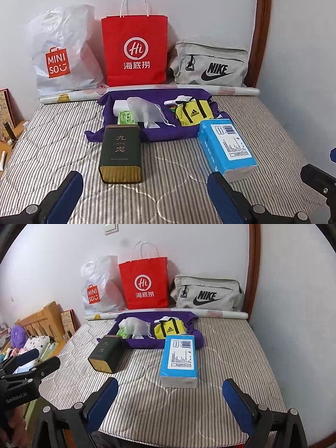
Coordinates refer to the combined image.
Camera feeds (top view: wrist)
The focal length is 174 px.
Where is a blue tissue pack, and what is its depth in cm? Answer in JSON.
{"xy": [227, 149], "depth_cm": 33.8}
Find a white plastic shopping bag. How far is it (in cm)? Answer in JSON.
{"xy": [61, 52], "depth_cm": 48.1}
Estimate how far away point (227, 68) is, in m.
0.605
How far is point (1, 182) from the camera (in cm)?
31.2
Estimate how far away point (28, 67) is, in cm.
63.1
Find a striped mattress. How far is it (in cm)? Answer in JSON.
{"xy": [137, 207], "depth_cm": 30.4}
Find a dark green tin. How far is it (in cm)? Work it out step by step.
Pixel: (120, 154)
Endpoints: (100, 154), (141, 152)
Apparent size = sqrt((141 - 100)^2 + (154 - 152)^2) = 41 px
Actual size: about 7.9 cm
Depth = focal length * actual size / apparent size = 174 * 7.9 / 41 = 33.5 cm
